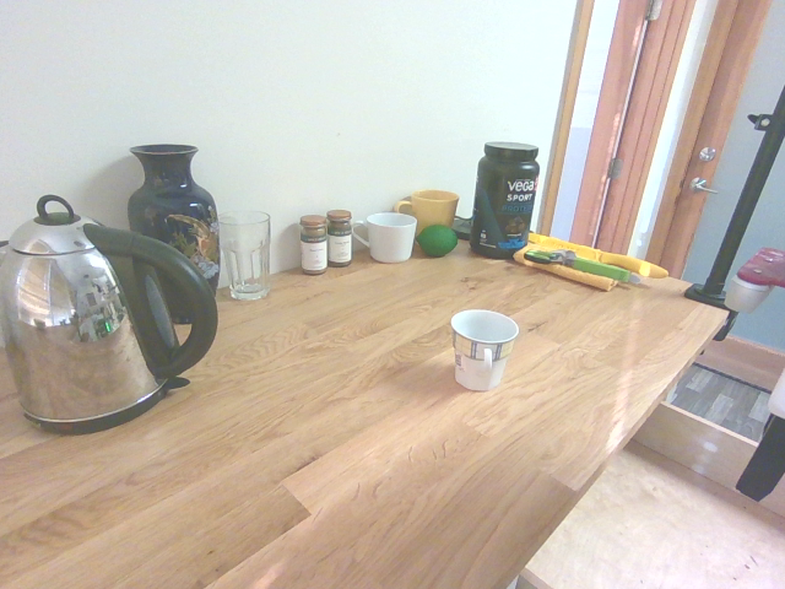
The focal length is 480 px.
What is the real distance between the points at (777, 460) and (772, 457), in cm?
0.4
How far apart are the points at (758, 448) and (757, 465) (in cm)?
1.7
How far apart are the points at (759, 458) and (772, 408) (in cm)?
8.0
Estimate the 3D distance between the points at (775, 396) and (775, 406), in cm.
0.7
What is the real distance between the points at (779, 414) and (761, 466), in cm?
8.5
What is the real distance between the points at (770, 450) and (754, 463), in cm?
1.9
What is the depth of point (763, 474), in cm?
37.1
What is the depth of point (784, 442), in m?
0.349
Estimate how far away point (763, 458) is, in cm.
36.5
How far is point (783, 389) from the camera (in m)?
0.306
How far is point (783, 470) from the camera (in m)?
0.359
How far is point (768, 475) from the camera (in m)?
0.368
